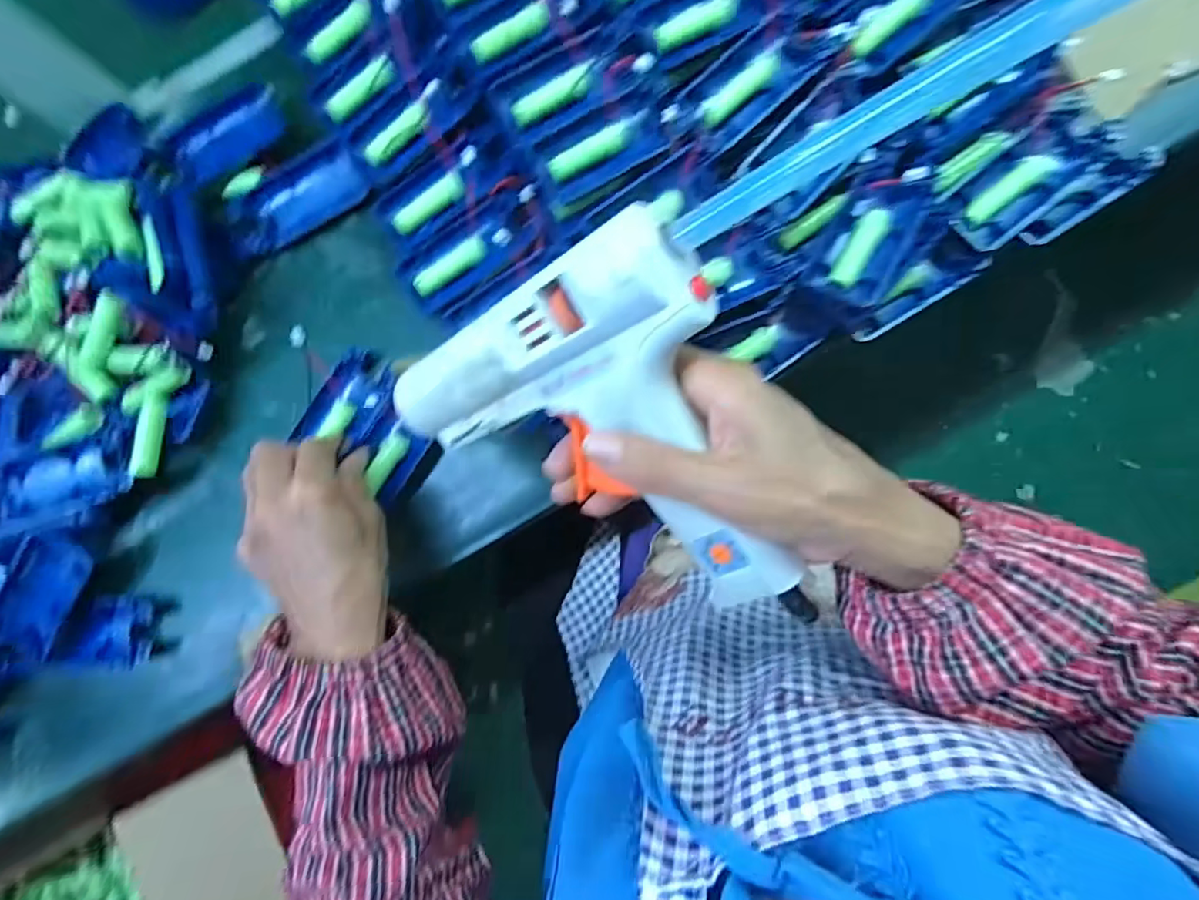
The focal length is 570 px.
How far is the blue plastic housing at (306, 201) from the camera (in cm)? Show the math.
Opposite edges: (231, 237), (361, 172)
Physical size ≈ 10.1 cm
Apparent size = √((361 - 231)² + (237 - 172)²) = 145 px
Depth = focal length · physical size / apparent size = 570 · 10.1 / 145 = 39.7 cm
